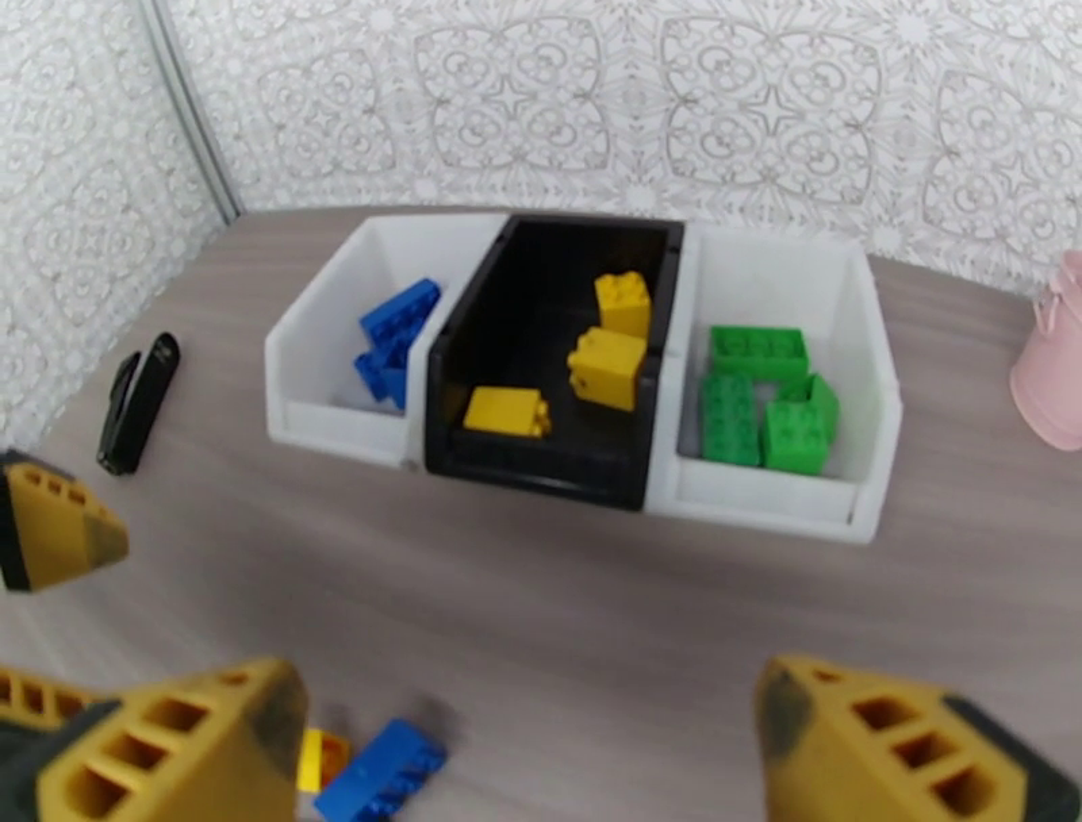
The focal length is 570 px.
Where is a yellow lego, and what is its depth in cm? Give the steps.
Location: (606, 357)
Edge pixels: (596, 402), (613, 331)
Apparent size = √((613 − 596)² + (402 − 331)²) = 73 px
Physical size ≈ 4.5 cm
Depth = focal length × physical size / apparent size = 570 × 4.5 / 73 = 35.1 cm
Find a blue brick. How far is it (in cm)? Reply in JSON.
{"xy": [388, 772], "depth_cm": 20.0}
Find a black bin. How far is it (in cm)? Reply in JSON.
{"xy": [513, 329], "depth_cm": 37.9}
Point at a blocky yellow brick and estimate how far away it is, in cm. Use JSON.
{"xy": [621, 292], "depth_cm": 35.8}
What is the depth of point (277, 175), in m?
0.650
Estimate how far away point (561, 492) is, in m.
0.285
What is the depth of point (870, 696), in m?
0.069
